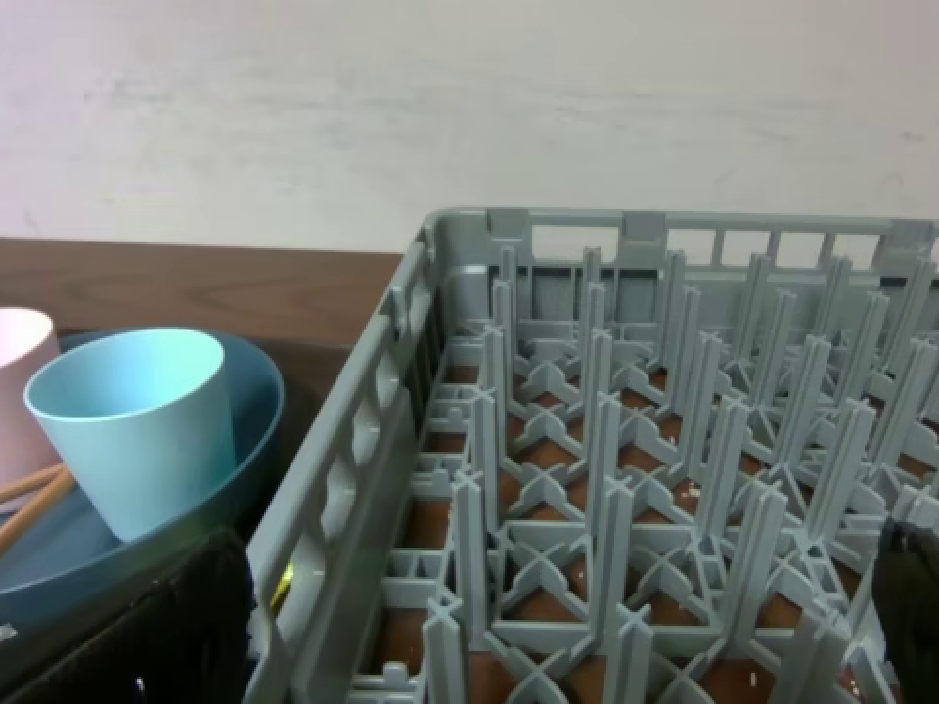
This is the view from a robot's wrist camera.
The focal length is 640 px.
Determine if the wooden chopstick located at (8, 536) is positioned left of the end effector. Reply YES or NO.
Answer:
YES
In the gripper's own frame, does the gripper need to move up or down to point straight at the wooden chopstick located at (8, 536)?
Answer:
Move down.
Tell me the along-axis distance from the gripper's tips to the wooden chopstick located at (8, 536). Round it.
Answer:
0.12 m more.
